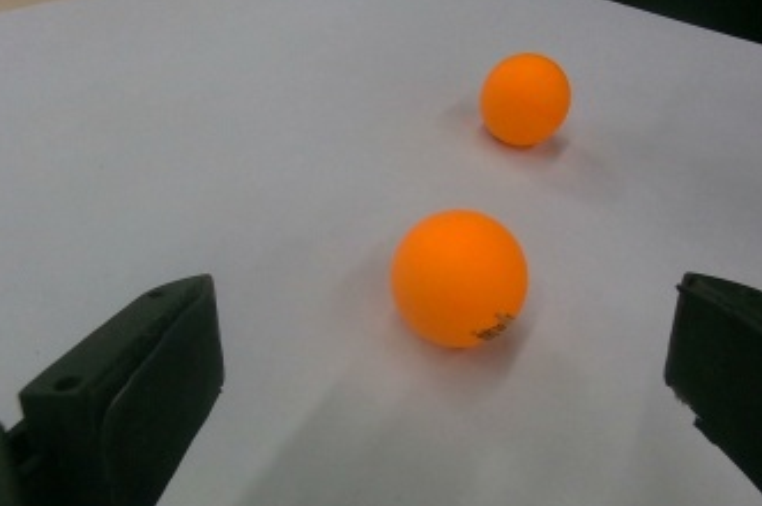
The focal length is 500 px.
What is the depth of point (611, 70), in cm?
30.0
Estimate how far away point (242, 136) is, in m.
0.22
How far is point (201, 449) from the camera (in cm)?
12.7
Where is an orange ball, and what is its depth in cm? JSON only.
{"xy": [456, 263], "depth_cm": 13.1}
